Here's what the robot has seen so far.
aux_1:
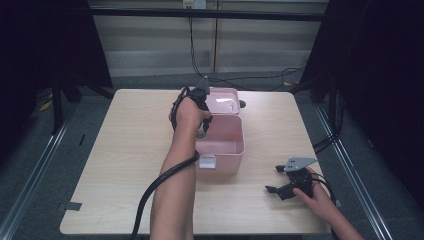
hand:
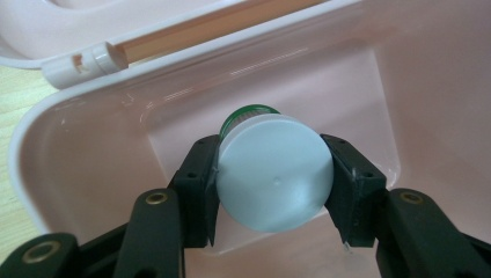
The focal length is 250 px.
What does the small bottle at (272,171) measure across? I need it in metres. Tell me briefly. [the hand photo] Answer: That'd be about 0.043 m.
